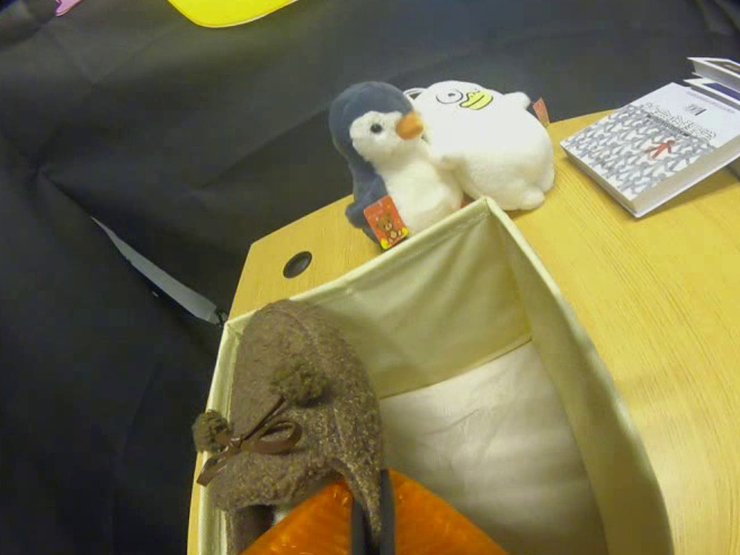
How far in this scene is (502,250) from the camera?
0.204 metres

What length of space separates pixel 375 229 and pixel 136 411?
65.9cm

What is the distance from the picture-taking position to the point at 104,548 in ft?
1.170

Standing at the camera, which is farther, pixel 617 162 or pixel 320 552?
pixel 617 162

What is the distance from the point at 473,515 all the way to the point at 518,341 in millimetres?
166

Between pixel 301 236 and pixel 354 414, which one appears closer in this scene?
pixel 354 414

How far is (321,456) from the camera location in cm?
11.8

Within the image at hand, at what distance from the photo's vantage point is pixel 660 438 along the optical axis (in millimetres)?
192

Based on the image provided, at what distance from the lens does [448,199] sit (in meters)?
0.381

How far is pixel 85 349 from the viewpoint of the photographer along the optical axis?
1.877 feet

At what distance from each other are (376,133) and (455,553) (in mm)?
355

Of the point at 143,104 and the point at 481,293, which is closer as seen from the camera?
the point at 481,293

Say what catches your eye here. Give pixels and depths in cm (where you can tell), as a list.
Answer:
- open box (542, 363)
- table (722, 284)
- plush penguin (384, 154): 34.5 cm
- white plush (491, 143): 34.7 cm

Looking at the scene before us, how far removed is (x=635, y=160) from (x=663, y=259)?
0.453ft

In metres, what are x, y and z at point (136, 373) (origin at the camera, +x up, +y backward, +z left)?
(-0.216, -0.658, 0.506)

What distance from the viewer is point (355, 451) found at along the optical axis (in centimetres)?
11.9

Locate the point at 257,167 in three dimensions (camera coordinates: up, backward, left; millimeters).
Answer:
(263, -698, 224)

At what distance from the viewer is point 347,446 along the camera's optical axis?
0.396ft
